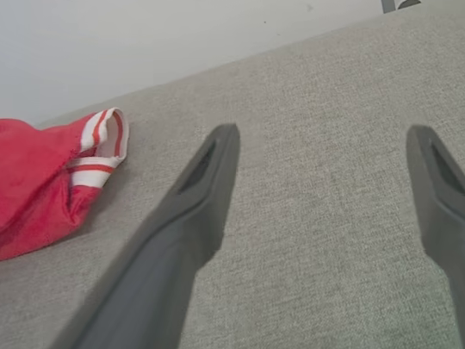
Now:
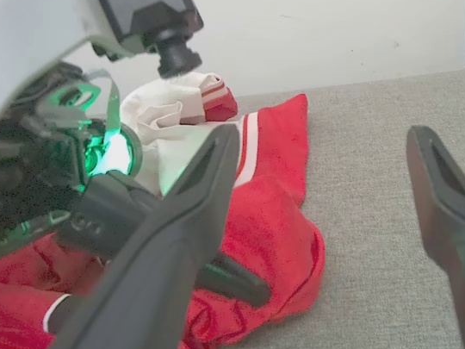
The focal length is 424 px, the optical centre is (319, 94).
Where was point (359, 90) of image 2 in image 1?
[261, 57]
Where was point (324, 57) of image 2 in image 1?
[236, 35]
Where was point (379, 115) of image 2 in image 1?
[279, 76]
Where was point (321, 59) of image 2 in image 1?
[234, 37]
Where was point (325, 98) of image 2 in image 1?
[225, 72]
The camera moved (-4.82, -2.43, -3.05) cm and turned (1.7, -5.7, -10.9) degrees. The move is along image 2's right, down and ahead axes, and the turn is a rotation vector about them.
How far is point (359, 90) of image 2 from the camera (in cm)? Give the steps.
Match in image 1: (261, 57)
Lens distortion: small
Corrected for the turn = (261, 57) rotated by (-1.7, 5.7, 10.9) degrees = (310, 64)
Parallax in x = 310 − 359 = -49 px
Pixels from centre = 310 − 319 = -9 px
Depth = (focal length × move right − pixels from centre × move ahead) / parallax = (424 × (-4.82) − (-9) × (-3.05)) / (-49) = (-2043.68 − 27.45) / (-49) = -2071.13 / (-49) = 42.3 cm
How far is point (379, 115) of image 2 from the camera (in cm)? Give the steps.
Match in image 1: (279, 76)
Lens distortion: small
Corrected for the turn = (279, 76) rotated by (-1.7, 5.7, 10.9) degrees = (324, 85)
Parallax in x = 324 − 379 = -55 px
Pixels from centre = 324 − 319 = 5 px
Depth = (focal length × move right − pixels from centre × move ahead) / parallax = (424 × (-4.82) − 5 × (-3.05)) / (-55) = (-2043.68 − (-15.25)) / (-55) = -2028.43 / (-55) = 36.9 cm
